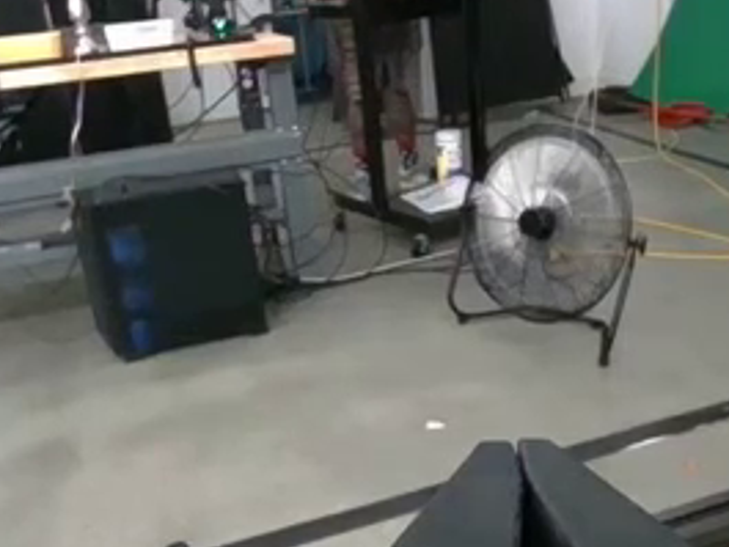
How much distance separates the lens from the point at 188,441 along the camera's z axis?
2.124 meters

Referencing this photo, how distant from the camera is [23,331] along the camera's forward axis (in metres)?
2.894

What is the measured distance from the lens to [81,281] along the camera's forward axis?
323.5cm

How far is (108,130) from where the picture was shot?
2848 mm

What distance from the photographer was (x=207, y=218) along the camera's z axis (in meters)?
2.527

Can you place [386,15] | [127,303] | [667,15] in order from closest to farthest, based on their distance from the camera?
[127,303]
[386,15]
[667,15]

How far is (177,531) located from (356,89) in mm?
1991

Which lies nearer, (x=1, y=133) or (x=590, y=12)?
(x=1, y=133)

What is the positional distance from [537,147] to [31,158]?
159.8 centimetres

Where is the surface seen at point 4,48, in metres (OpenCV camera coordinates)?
(-1.011, -0.633, 2.617)

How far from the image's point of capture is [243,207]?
8.380 ft

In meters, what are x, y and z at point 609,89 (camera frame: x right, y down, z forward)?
(1.356, -1.014, 4.893)

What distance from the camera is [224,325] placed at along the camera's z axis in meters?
2.646

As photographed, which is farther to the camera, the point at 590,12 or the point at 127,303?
the point at 590,12

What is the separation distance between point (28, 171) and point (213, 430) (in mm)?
920

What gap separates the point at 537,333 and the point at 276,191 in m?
0.990

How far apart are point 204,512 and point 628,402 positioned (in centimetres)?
98.8

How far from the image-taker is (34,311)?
304.2 cm

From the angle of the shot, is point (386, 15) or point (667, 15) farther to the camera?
point (667, 15)

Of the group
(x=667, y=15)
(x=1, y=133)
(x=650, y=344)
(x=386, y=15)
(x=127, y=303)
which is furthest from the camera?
(x=667, y=15)

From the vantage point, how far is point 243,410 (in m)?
2.241

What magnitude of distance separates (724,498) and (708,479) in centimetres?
150.3

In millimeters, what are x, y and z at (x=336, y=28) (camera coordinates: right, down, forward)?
(-100, -945, 3527)
